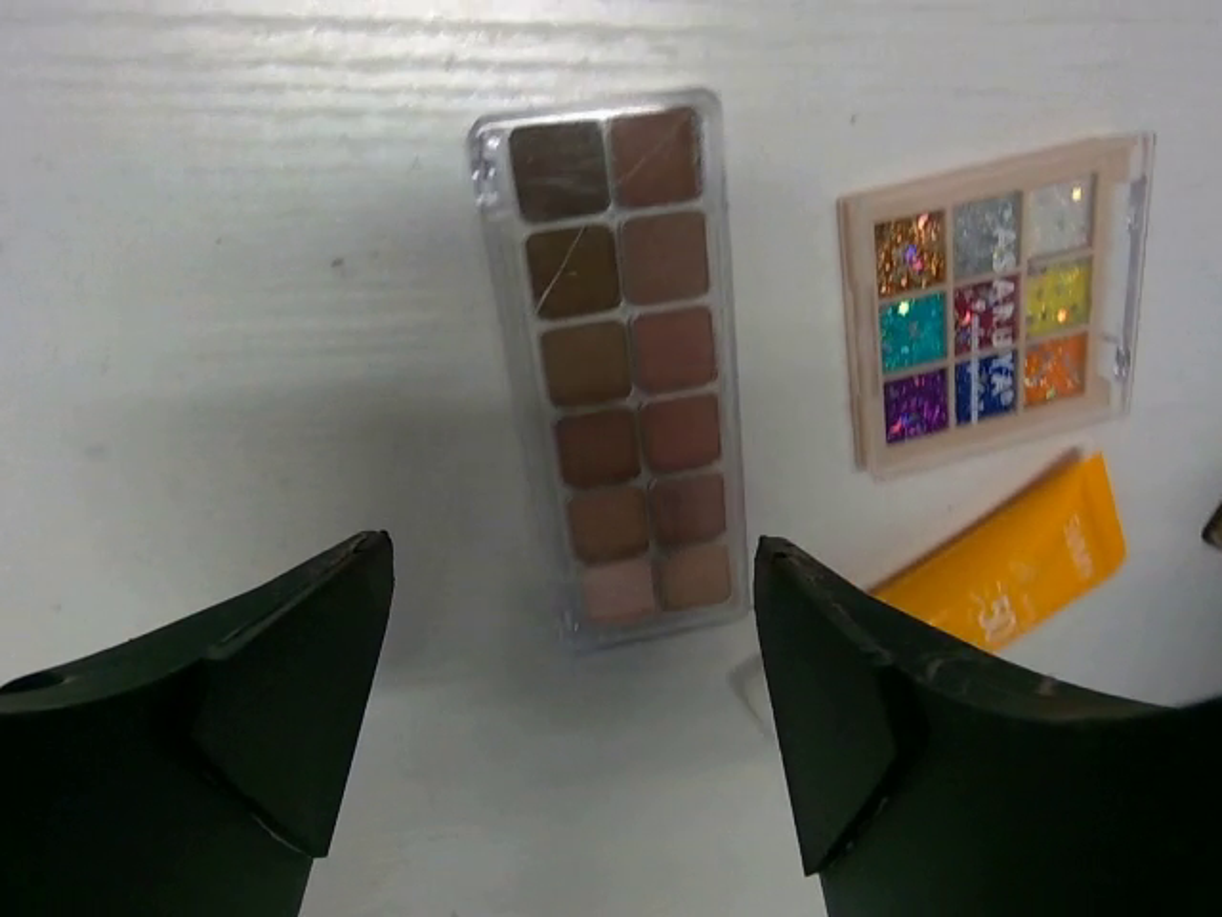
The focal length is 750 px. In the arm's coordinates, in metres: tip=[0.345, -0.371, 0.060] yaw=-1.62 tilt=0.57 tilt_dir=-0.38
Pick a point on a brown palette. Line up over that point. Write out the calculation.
Brown palette: at (604, 199)
Spot straight below the gripper: (544, 480)
Offset right in the image ~ 0.014 m
Offset up in the image ~ 0.066 m
Image right, in the arm's axes = (cos(yaw), sin(yaw)) = (cos(-1.62), sin(-1.62)) = (-0.049, -0.999)
Image up, in the arm's axes = (-sin(yaw), cos(yaw)) = (0.999, -0.049)
Move = offset right * image right + offset up * image up = 0.014 * (-0.049, -0.999) + 0.066 * (0.999, -0.049) = (0.065, -0.017) m
Target = tip + move = (0.345, -0.371) + (0.065, -0.017) = (0.410, -0.388) m
Length of the move = sqrt(0.065**2 + (-0.017)**2) = 0.067 m
Lined up before moving (within 0.02 m)? 0.067 >= 0.02, so no
